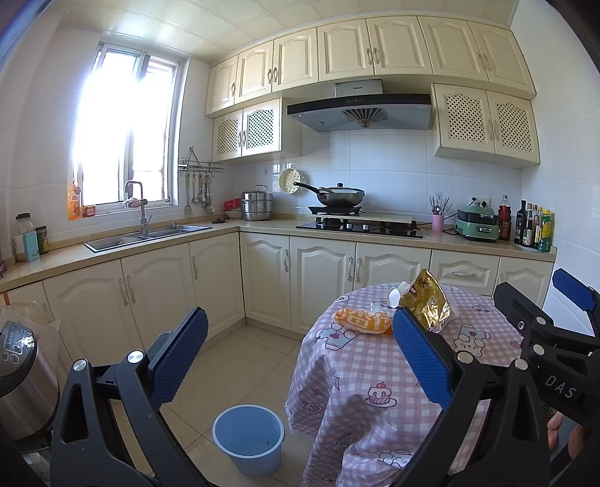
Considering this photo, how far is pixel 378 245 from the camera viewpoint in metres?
1.16

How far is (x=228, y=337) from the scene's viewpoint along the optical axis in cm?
153.5

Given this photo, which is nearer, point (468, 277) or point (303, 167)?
point (468, 277)

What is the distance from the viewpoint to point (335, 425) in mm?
330

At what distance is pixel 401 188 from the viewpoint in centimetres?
155.1

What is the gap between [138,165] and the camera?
1.44 metres

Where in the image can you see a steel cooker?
(23, 375)

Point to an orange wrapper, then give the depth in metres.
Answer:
(362, 320), 0.448 metres

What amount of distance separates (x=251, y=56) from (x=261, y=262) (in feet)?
5.60

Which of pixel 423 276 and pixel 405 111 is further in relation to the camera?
pixel 405 111

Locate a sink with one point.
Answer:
[151,235]

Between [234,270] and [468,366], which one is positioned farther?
[234,270]

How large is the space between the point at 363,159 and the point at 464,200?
2.717 ft

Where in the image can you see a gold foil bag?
(428, 300)

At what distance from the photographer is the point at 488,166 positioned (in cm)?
119.6

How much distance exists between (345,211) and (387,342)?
1091 mm

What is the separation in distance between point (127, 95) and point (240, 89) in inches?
37.45

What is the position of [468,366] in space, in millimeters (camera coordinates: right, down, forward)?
(63, 46, 61)

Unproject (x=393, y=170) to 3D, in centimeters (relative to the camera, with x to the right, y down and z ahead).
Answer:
(69.3, -54.4, 155.7)

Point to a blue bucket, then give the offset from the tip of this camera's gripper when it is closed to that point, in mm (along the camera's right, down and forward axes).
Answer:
(248, 436), offset (-206, 746, 547)

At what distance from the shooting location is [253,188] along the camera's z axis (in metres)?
2.14

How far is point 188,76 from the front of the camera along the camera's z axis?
4.877 feet

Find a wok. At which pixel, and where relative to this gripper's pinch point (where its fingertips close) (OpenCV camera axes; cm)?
(341, 197), offset (26.7, -33.2, 130.7)
